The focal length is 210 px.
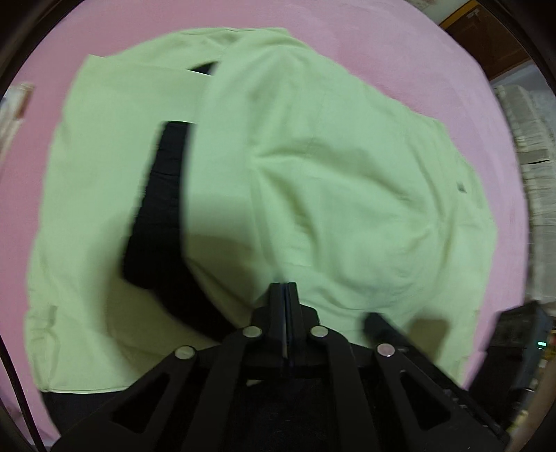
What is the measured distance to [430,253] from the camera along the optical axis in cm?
18.5

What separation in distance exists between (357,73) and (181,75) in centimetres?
18.9

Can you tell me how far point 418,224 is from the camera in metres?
0.18

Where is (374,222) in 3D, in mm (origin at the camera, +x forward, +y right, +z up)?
(167, 82, 10)

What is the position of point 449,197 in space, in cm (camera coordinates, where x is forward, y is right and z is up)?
(20.3, 21.7, 4.7)

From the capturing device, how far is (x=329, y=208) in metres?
0.15

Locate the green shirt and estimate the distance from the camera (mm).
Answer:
(330,180), 155 mm

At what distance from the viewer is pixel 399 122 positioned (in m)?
0.18

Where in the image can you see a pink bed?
(400, 45)

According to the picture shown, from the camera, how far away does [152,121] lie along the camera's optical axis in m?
0.14

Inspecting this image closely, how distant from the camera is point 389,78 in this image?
0.19 m

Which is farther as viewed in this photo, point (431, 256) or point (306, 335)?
point (431, 256)

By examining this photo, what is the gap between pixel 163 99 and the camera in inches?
5.40

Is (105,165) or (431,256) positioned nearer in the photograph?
(105,165)

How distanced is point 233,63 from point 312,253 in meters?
0.17

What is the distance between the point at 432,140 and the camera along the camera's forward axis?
0.654ft

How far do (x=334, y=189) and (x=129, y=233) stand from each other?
154 mm

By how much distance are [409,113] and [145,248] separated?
0.30 meters

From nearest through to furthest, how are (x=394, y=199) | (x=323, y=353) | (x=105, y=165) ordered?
(x=323, y=353)
(x=105, y=165)
(x=394, y=199)
